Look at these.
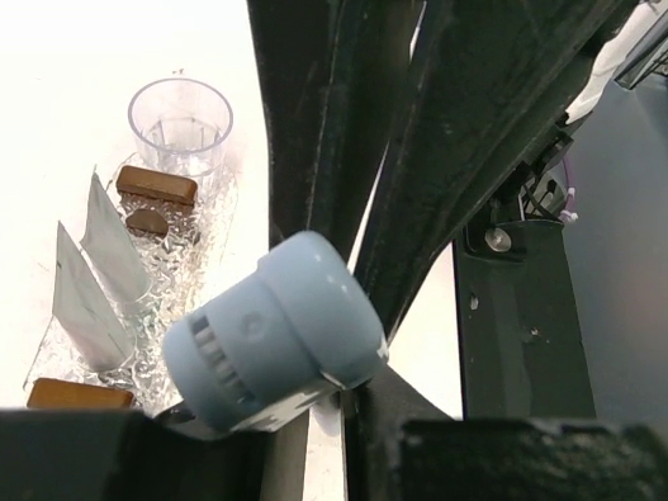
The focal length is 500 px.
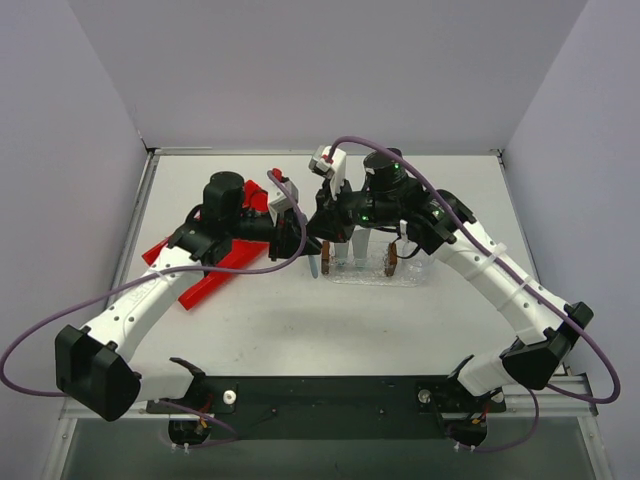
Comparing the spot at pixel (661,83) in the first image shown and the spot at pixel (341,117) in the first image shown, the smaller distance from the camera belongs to the spot at pixel (341,117) in the first image shown.
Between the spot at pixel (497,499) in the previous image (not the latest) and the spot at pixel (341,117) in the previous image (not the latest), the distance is 6 centimeters.
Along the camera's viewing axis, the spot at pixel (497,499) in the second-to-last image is 3 centimeters out.
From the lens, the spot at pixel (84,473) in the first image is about 3 centimeters away.
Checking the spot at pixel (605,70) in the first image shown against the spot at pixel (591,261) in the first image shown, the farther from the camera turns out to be the spot at pixel (591,261) in the first image shown.
